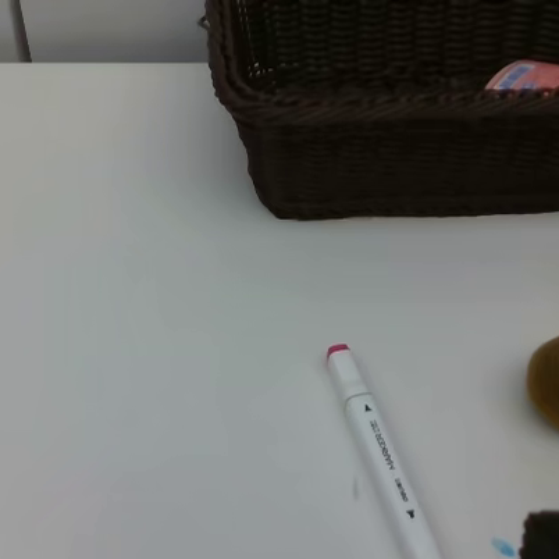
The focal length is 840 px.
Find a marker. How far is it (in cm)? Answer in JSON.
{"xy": [391, 480], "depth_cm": 40.4}
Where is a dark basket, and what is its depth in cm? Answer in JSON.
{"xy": [433, 155], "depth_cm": 50.4}
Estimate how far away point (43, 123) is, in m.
0.629
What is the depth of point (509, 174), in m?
0.523
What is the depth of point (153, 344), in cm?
48.2
